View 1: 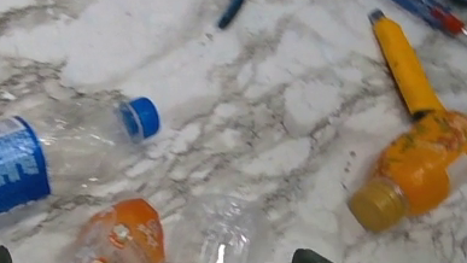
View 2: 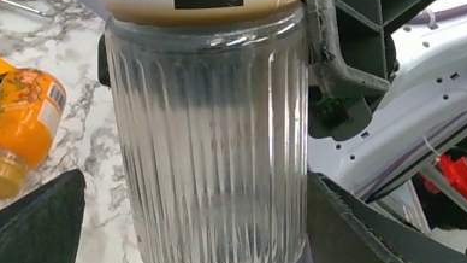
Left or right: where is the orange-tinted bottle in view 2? left
